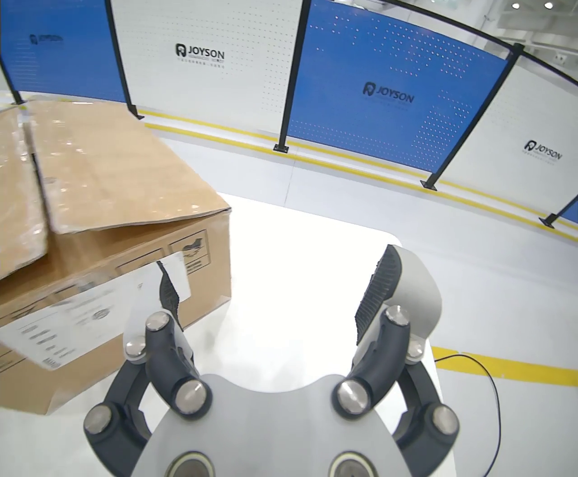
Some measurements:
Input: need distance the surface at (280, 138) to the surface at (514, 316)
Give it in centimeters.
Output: about 210 cm
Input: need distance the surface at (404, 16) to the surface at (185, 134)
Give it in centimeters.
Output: about 186 cm
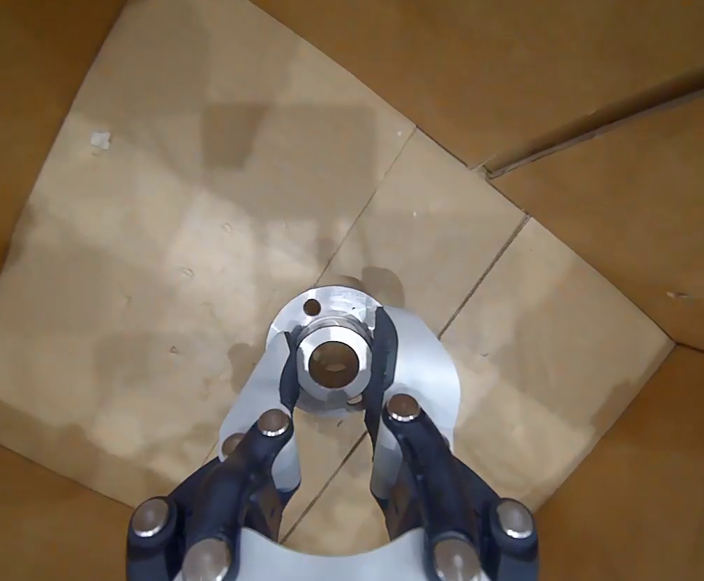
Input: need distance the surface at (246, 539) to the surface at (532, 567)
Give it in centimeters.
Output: about 6 cm
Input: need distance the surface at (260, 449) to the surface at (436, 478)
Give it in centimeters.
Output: about 4 cm
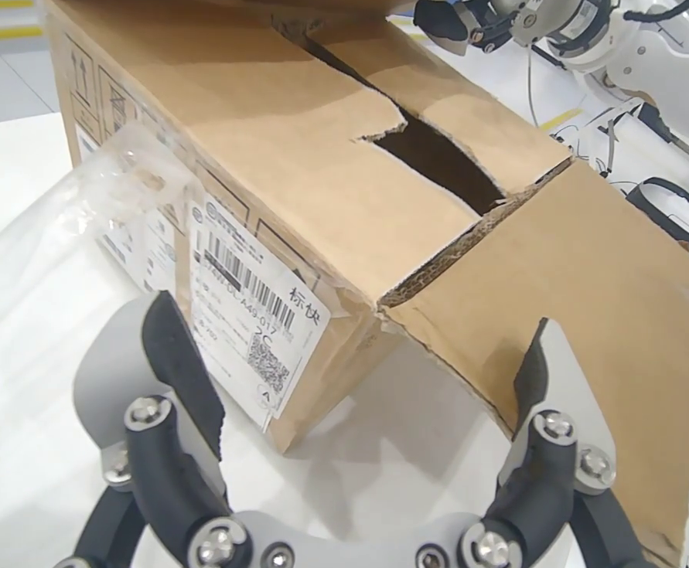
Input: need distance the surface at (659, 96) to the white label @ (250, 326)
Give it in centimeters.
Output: about 43 cm
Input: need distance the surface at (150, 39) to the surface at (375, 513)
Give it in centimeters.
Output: about 30 cm
